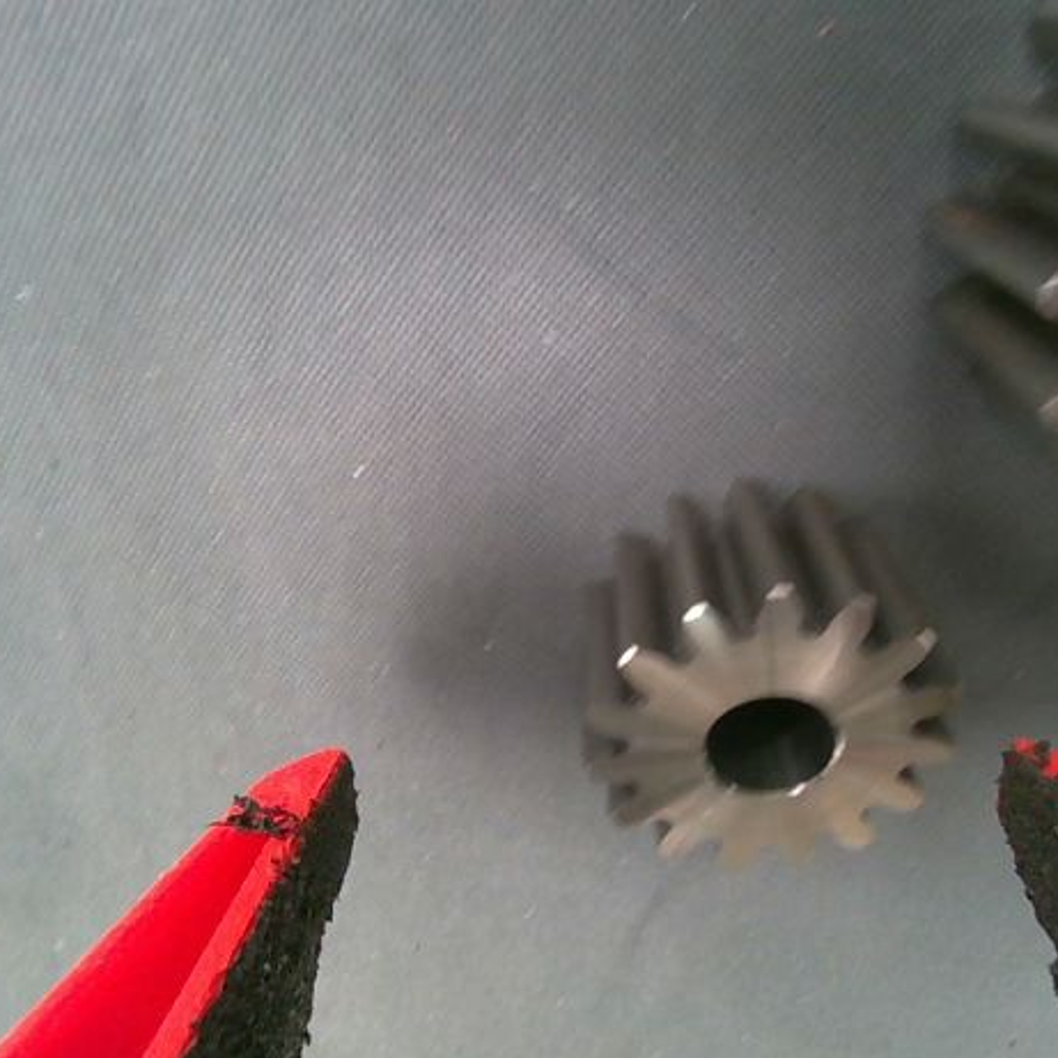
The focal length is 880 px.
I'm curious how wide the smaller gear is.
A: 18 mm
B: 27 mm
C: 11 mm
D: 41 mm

D

